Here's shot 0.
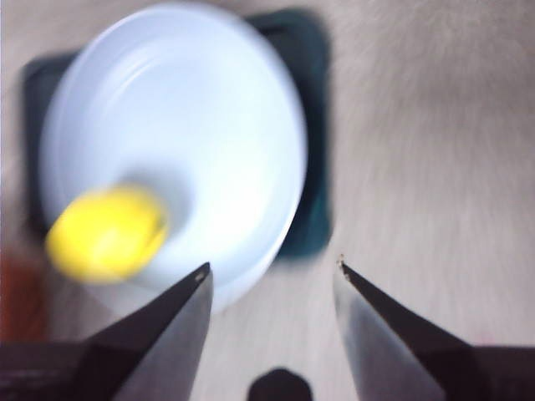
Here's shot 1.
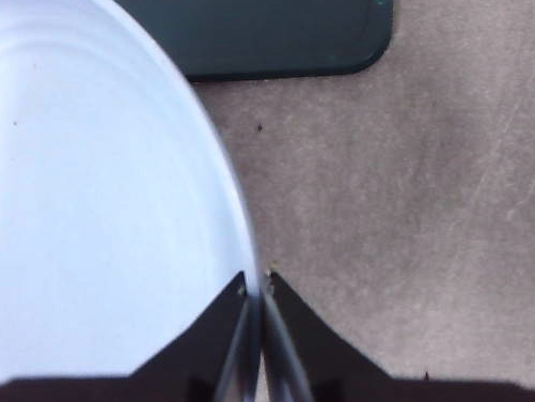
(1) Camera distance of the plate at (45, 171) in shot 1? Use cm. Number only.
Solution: 17.4
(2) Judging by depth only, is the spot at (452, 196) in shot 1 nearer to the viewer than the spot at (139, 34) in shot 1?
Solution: No.
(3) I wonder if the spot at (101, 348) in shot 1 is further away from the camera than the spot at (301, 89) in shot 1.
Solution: No.
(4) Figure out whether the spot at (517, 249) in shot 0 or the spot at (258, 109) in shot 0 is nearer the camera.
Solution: spot at (517, 249) in shot 0
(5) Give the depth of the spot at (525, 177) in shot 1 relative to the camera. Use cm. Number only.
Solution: 24.4
